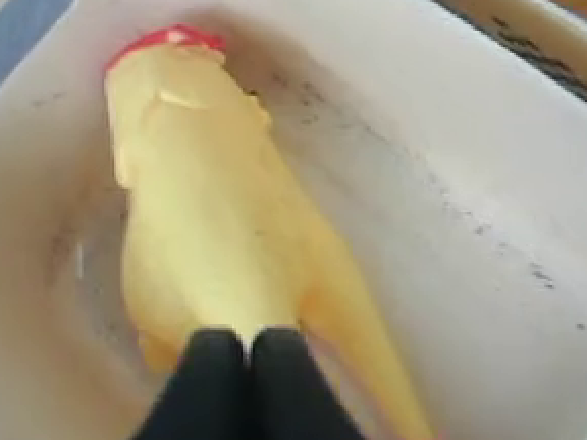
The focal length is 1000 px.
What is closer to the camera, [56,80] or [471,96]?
[471,96]

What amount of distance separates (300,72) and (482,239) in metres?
0.103

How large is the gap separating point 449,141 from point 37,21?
0.180 meters

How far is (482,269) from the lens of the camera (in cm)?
39.1

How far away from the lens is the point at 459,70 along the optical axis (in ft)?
0.931

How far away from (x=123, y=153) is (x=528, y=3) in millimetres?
161

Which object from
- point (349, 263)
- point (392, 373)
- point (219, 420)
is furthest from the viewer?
point (349, 263)

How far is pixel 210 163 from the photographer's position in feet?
1.144

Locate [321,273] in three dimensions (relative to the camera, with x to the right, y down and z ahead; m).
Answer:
(0.010, 0.020, 0.372)

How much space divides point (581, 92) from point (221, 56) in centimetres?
14.6

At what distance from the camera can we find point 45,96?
387 mm

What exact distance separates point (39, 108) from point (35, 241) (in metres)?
0.061

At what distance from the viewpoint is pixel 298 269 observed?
0.351 meters

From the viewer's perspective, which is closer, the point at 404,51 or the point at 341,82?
the point at 404,51

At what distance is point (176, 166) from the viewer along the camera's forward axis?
0.348 metres

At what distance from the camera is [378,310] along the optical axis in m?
0.377

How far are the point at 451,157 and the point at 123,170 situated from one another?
122 mm

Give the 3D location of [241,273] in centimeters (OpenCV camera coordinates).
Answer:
(-1.7, 1.8, 33.2)

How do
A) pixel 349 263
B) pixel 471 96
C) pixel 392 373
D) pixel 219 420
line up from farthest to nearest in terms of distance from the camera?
1. pixel 349 263
2. pixel 392 373
3. pixel 471 96
4. pixel 219 420

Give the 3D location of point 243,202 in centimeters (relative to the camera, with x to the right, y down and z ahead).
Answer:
(-1.7, -0.6, 34.4)

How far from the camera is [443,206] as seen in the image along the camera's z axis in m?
0.402

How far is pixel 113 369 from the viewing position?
0.416 metres

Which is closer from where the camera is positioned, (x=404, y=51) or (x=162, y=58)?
(x=404, y=51)
